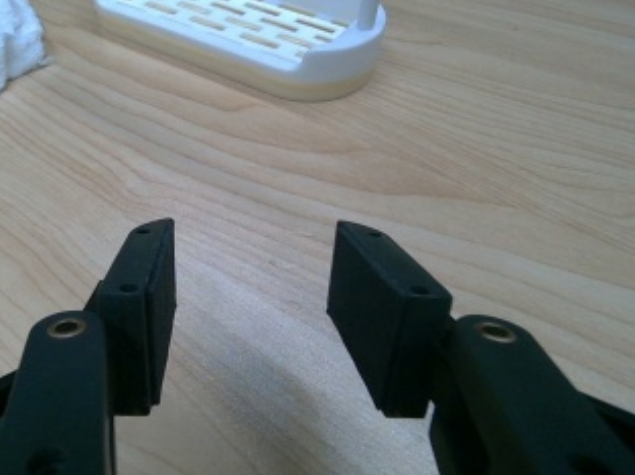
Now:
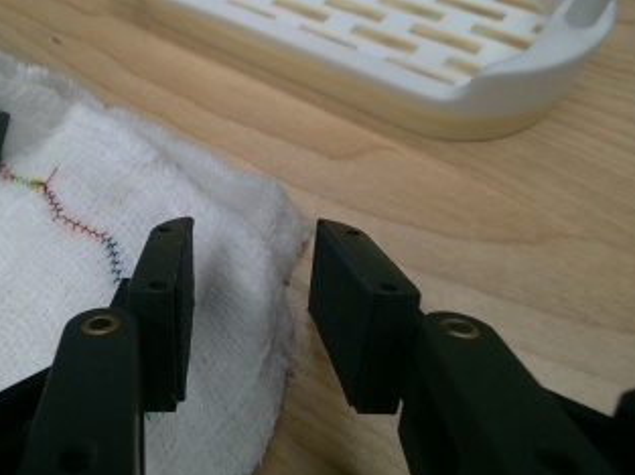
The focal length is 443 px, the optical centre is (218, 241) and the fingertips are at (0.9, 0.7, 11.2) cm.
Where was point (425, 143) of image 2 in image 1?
[284, 102]
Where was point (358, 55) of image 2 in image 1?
[230, 39]
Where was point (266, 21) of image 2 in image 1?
[169, 16]
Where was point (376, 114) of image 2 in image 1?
[250, 83]
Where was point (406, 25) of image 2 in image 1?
[258, 17]
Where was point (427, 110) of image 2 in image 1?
[279, 78]
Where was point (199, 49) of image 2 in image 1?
[137, 47]
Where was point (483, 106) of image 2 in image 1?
[315, 74]
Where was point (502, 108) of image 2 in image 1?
[324, 75]
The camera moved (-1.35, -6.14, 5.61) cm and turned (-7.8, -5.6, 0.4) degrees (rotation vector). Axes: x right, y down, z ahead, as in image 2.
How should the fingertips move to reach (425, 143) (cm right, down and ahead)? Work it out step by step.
In image 1: (284, 102)
Lens distortion: small
Without the rotation = (284, 102) rotated by (7.8, 5.6, -0.4) degrees = (333, 28)
Disparity in y = 28 - 143 = -115 px
Pixels from centre = 28 - 241 = -213 px
Depth = (focal length * move down - pixels from centre * move ahead) / disparity = (443 * (-6.14) - (-213) * 5.61) / (-115) = (-2720.02 - (-1194.93)) / (-115) = -1525.09 / (-115) = 13.3 cm
Right of the camera = (x - centre x) * depth / focal length = (425 - 218) * 13.3 / 443 = 6.2 cm
Down from the camera = (y - centre y) * depth / focal length = (143 - 241) * 13.3 / 443 = -2.9 cm
From the fingertips = (right, down, depth) - fingertips = (6.2, -2.9, 13.3) - (0.9, 0.7, 11.2) = (5.3, -3.6, 2.1) cm
Would closing now pinch that exact spot? no
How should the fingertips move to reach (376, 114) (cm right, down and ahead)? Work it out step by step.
In image 1: (250, 83)
Lens distortion: small
Without the rotation = (250, 83) rotated by (7.8, 5.6, -0.4) degrees = (296, 8)
Disparity in y = 8 - 114 = -106 px
Pixels from centre = 8 - 241 = -233 px
Depth = (focal length * move down - pixels from centre * move ahead) / disparity = (443 * (-6.14) - (-233) * 5.61) / (-106) = (-2720.02 - (-1307.13)) / (-106) = -1412.89 / (-106) = 13.3 cm
Right of the camera = (x - centre x) * depth / focal length = (376 - 218) * 13.3 / 443 = 4.7 cm
Down from the camera = (y - centre y) * depth / focal length = (114 - 241) * 13.3 / 443 = -3.8 cm
From the fingertips = (right, down, depth) - fingertips = (4.7, -3.8, 13.3) - (0.9, 0.7, 11.2) = (3.8, -4.5, 2.1) cm
Would closing now pinch that exact spot? no
